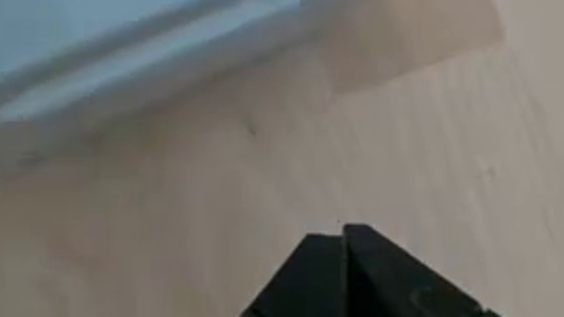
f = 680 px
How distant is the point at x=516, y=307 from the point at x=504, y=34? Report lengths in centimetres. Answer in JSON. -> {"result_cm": 6.8}
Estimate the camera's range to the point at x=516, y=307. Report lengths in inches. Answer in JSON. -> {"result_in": 6.5}
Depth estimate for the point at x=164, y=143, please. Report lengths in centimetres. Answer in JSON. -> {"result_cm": 15.6}
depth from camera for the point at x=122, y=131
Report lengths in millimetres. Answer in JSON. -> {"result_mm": 155}
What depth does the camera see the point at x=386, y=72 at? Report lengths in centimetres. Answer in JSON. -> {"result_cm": 16.7}
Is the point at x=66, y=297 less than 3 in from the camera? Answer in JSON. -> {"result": false}
